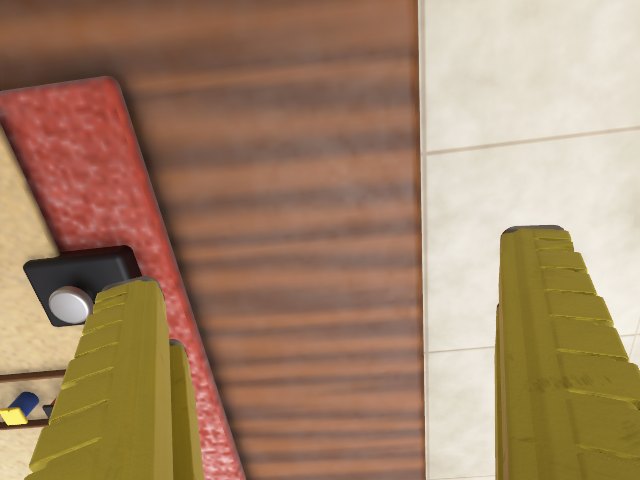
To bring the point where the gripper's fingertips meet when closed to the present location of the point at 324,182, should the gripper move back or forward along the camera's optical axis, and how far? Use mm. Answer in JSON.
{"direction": "forward", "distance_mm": 277}

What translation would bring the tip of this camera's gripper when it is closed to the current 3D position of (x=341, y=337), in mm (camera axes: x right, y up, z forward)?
(25, -110, 366)

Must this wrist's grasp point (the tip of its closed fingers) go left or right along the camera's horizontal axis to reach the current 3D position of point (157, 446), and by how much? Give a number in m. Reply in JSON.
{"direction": "left", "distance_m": 0.037}

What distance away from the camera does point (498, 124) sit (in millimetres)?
1138

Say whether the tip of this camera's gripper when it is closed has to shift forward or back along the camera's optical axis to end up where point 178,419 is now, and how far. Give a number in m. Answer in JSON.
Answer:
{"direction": "back", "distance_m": 0.030}

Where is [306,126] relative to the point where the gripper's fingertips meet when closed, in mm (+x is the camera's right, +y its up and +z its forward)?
(-19, 144, 252)

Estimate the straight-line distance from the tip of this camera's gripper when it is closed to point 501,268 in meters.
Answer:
0.06

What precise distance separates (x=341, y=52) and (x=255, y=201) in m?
0.18

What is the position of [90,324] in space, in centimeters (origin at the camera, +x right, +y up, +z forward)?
(-6.9, -2.5, 11.2)

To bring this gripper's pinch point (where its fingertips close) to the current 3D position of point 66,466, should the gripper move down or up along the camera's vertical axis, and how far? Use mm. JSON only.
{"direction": "down", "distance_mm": 19}

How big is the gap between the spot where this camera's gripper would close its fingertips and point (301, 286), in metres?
0.34

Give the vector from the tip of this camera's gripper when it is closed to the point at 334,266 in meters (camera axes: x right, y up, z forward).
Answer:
(0.014, -0.010, 0.321)

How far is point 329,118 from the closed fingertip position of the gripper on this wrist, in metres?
0.29

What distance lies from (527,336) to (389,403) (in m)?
0.53

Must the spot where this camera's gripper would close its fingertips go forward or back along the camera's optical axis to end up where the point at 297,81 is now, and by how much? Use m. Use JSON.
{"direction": "forward", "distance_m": 0.234}

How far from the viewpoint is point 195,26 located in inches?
14.18

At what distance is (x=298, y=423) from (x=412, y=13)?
0.56 m

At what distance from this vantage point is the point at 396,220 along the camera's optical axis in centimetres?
43.9

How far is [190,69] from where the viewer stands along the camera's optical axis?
0.38m

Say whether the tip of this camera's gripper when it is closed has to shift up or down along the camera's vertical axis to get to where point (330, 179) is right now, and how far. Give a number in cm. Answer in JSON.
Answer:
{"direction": "up", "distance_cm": 9.1}
